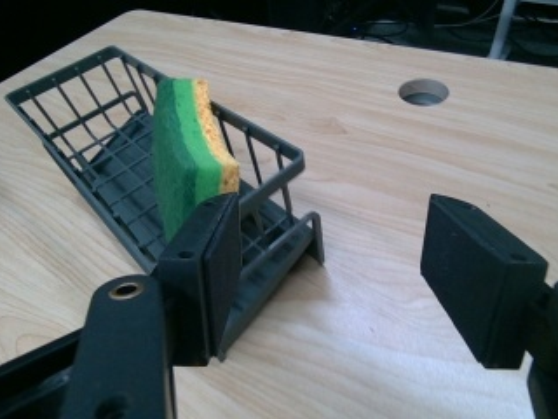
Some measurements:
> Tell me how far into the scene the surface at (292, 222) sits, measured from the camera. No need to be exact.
around 10 inches
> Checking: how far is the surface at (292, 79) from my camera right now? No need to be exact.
around 17 inches
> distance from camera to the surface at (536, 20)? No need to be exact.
around 64 inches
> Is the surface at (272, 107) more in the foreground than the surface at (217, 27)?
yep
